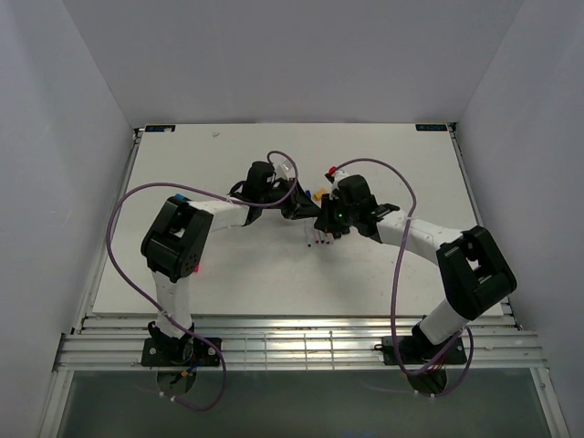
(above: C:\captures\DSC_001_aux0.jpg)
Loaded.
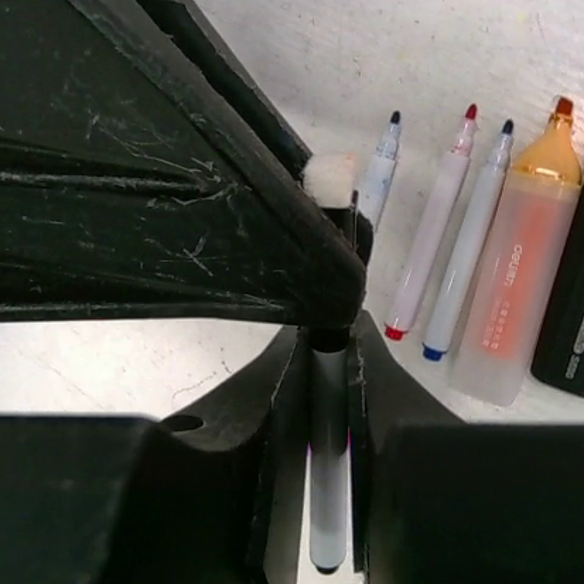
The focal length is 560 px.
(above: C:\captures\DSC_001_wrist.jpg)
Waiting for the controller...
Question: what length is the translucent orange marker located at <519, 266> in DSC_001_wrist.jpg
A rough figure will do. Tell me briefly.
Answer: I'd guess 10 centimeters.

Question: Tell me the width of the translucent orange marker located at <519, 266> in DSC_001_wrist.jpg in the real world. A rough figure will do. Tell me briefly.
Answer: Probably around 2 centimeters.

